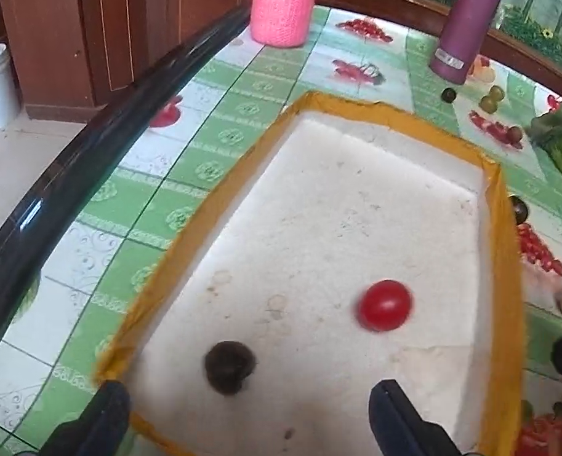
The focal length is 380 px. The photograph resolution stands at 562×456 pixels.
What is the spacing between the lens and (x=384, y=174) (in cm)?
31.1

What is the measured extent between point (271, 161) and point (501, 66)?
20.95 inches

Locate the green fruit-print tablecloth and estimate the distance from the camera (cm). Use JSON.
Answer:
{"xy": [130, 204], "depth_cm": 24.7}

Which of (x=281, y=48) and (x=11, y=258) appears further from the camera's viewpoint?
(x=281, y=48)

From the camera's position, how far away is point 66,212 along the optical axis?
0.742 feet

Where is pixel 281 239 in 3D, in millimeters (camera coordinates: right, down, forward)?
(0, 8, 245)

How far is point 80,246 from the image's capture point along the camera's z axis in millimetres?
217

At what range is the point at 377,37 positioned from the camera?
56.0 centimetres

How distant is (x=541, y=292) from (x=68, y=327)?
1.163 feet

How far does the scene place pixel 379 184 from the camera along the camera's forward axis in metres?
0.301

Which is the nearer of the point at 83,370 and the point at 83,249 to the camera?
the point at 83,370

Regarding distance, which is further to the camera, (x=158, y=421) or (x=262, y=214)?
(x=262, y=214)

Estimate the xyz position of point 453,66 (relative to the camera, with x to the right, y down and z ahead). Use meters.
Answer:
(0.259, -0.249, 0.488)

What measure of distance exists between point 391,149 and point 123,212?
23.1 cm

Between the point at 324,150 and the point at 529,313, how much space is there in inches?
8.49

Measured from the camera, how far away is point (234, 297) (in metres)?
0.211

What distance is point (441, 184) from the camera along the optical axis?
1.045 ft

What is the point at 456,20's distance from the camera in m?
0.444
